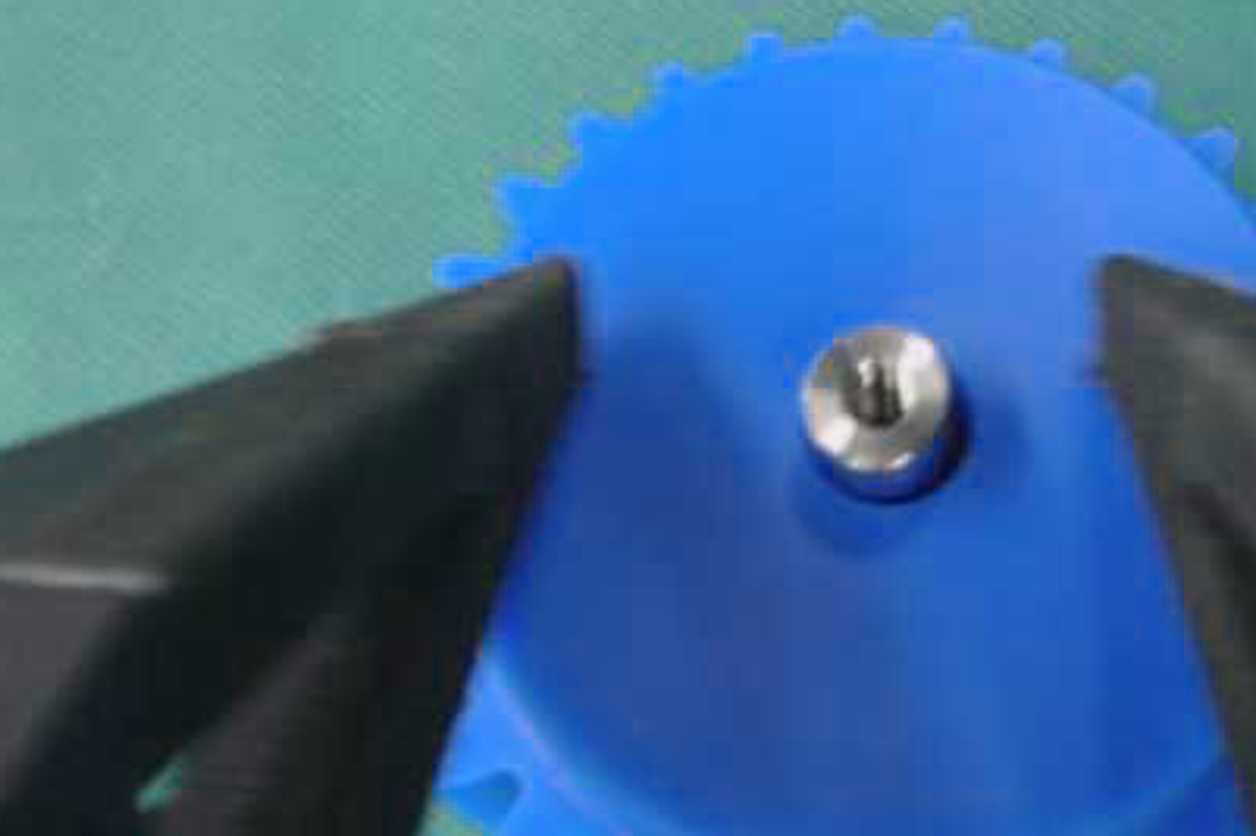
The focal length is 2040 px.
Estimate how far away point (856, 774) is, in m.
0.15
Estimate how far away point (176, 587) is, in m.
0.09
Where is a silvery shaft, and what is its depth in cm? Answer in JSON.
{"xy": [878, 411], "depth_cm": 15.0}
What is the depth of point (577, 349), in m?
0.16
